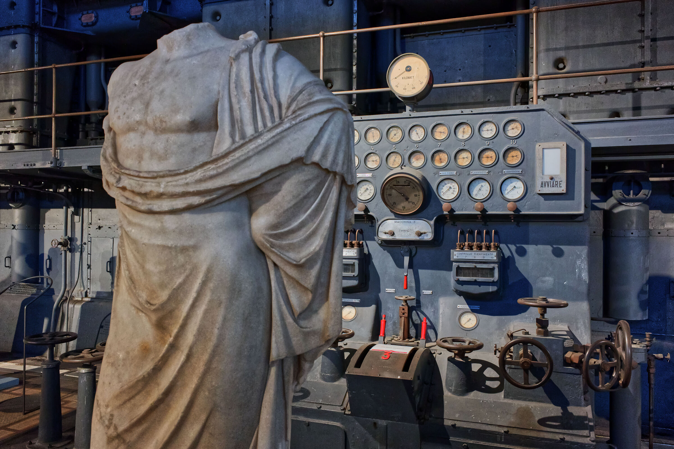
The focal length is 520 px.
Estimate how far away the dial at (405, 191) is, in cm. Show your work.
Edges: (380, 193), (424, 193)
Physical span ~ 27.1 cm
Span in the image = 424 - 380 = 44 px
Distance from the camera = focal length * physical span / span in the image = 520 * 27.1 / 44 = 320.3 cm
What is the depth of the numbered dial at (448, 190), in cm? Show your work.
Edges: (437, 188), (459, 188)
Physical span ~ 13.8 cm
Span in the image = 459 - 437 = 22 px
Distance from the camera = focal length * physical span / span in the image = 520 * 13.8 / 22 = 326.2 cm
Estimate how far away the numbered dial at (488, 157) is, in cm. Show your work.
Edges: (478, 157), (497, 157)
Physical span ~ 13.1 cm
Span in the image = 497 - 478 = 19 px
Distance from the camera = focal length * physical span / span in the image = 520 * 13.1 / 19 = 358.5 cm
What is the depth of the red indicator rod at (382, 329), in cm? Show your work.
Edges: (383, 314), (381, 344)
Physical span ~ 21.0 cm
Span in the image = sqrt((383 - 381)**2 + (344 - 314)**2) = 30 px
Distance from the camera = focal length * physical span / span in the image = 520 * 21.0 / 30 = 364.0 cm
